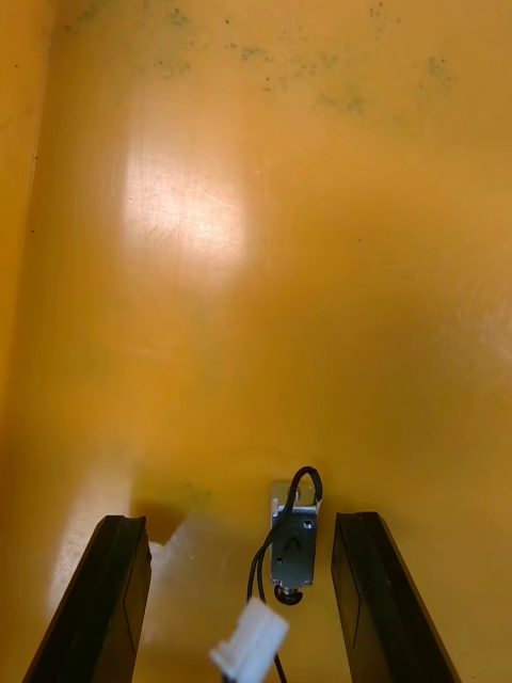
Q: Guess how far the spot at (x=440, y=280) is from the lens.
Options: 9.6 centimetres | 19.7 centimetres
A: 9.6 centimetres
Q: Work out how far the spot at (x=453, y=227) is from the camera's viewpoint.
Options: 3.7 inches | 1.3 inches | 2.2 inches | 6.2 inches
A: 3.7 inches
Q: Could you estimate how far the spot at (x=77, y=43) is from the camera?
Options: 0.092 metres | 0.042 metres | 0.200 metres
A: 0.092 metres
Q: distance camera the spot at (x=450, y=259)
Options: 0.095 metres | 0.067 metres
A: 0.095 metres
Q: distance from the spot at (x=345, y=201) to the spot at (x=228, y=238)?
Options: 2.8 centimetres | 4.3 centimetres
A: 2.8 centimetres
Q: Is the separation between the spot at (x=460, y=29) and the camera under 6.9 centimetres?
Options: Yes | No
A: No
